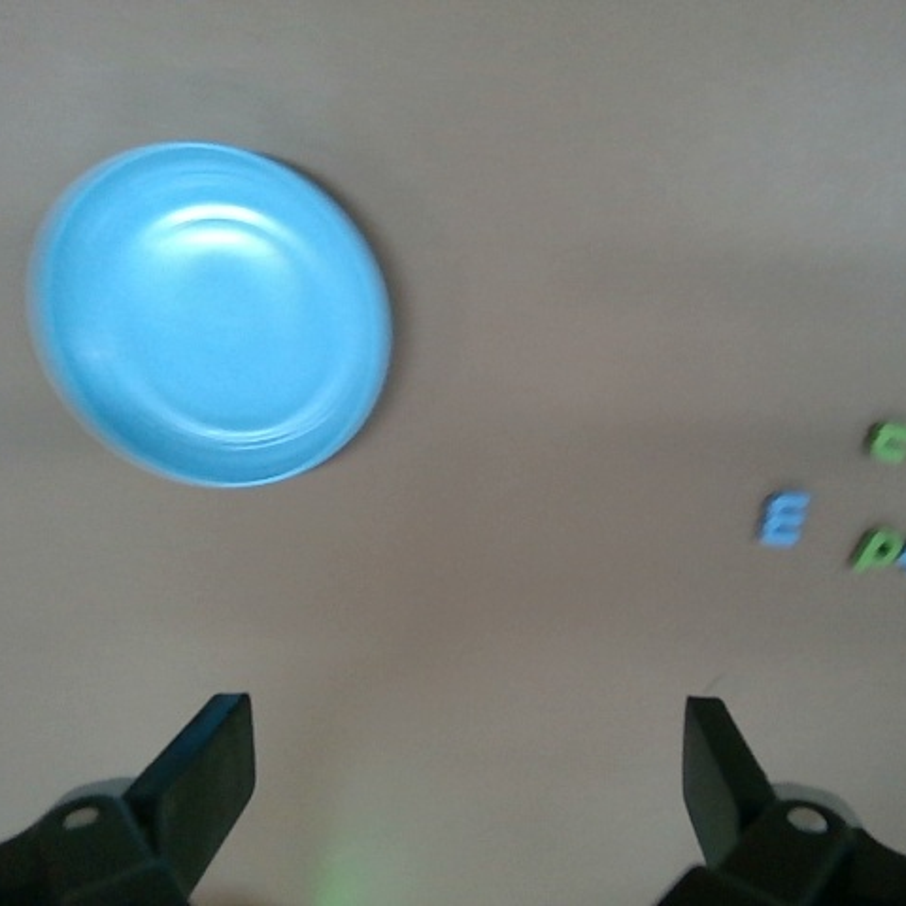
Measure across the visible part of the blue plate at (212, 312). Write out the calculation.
Actual size ≈ 19.7 cm
Edges: (210, 144), (210, 484)
Apparent size = 484 − 144 = 340 px
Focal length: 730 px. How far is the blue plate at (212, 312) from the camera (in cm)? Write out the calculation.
Depth = focal length × actual size ÷ apparent size = 730 × 19.7 ÷ 340 = 42.3 cm
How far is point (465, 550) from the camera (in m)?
0.51
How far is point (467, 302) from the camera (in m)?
0.45
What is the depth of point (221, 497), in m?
0.48
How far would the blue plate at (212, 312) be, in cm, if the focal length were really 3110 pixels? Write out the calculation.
Depth = focal length × actual size ÷ apparent size = 3110 × 19.7 ÷ 340 = 180.2 cm
